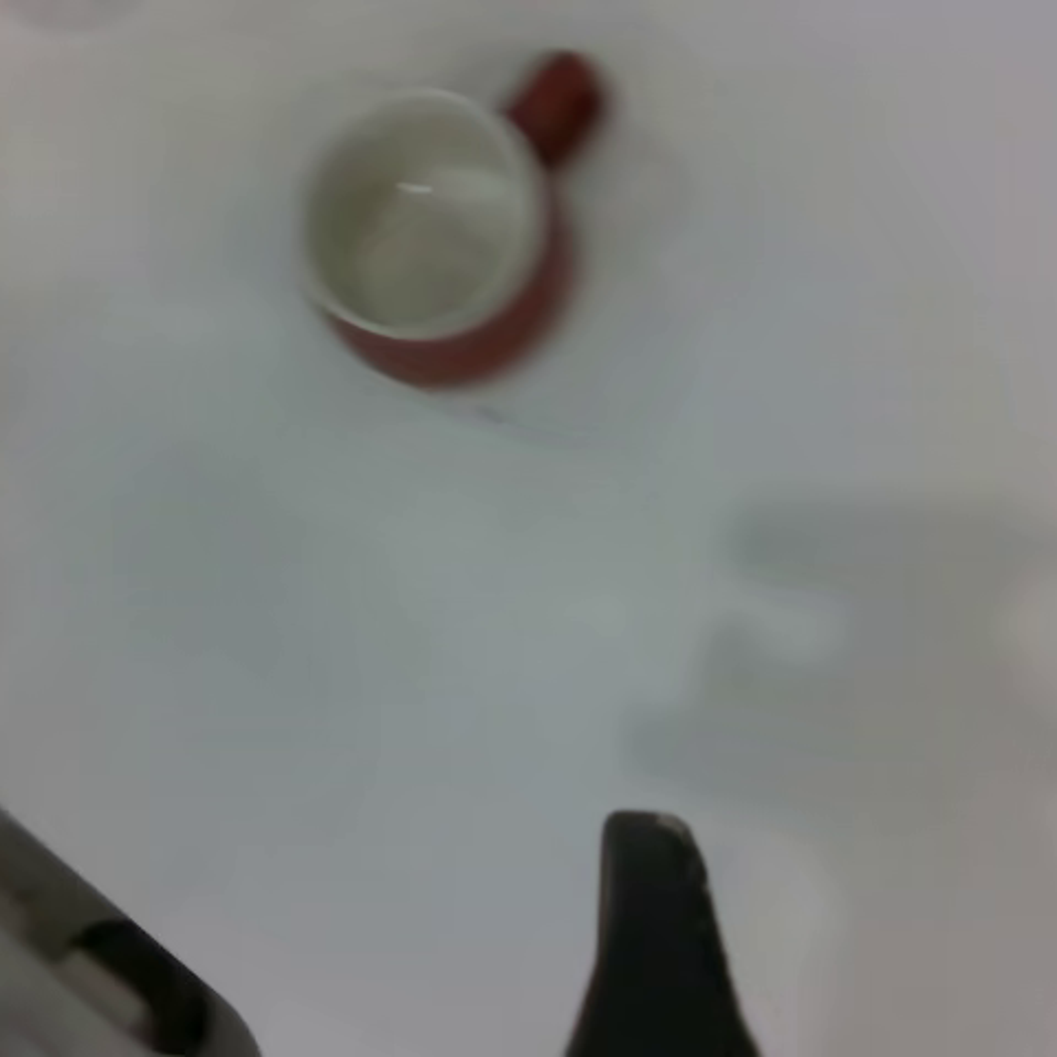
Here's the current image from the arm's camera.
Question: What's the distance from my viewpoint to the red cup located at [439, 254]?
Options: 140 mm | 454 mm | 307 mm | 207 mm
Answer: 454 mm

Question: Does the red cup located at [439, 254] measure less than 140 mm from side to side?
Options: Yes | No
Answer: Yes

